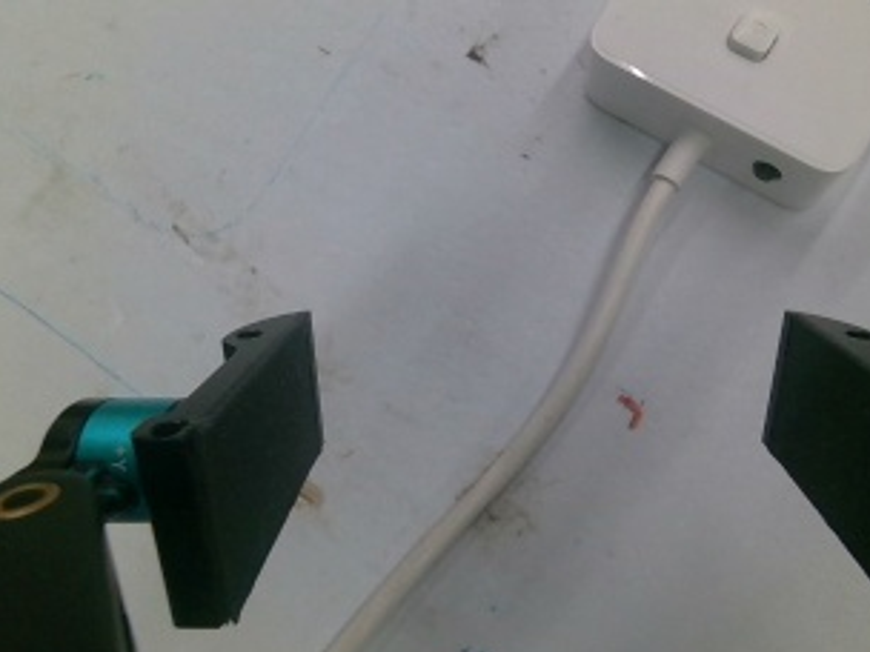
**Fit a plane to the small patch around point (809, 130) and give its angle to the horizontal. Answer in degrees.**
1 deg.

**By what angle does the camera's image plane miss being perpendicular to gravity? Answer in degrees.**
16 deg.

